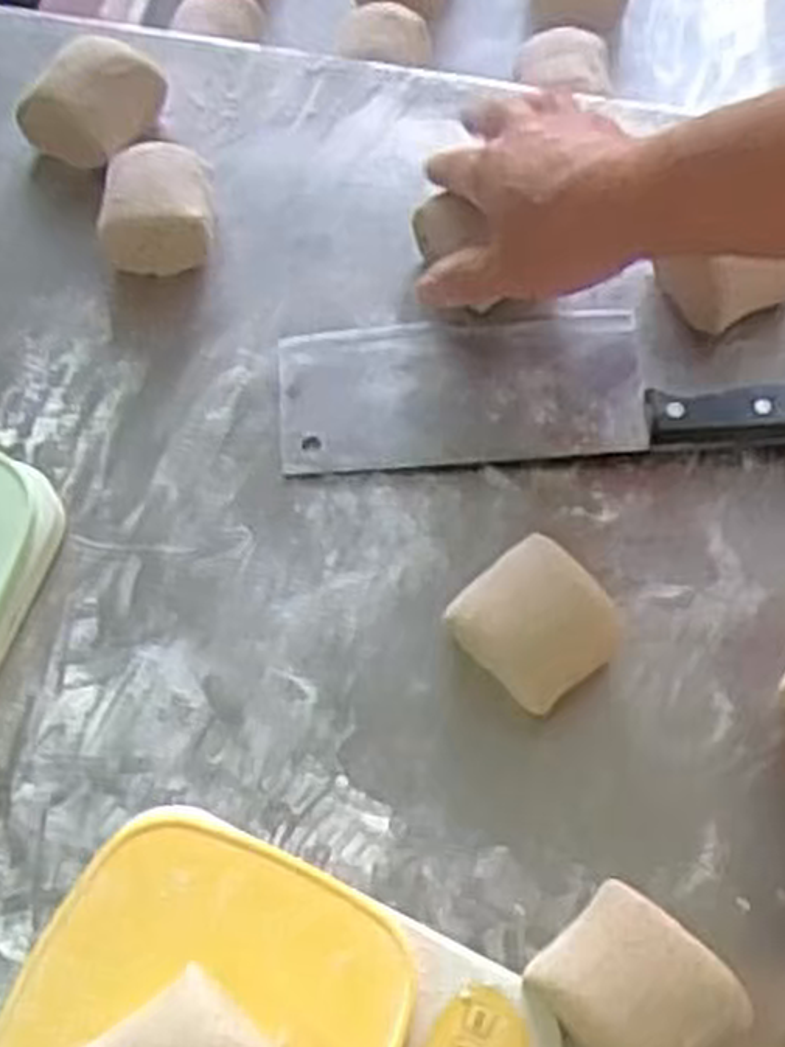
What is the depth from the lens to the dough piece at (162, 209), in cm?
64.2
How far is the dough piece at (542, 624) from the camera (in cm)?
53.6
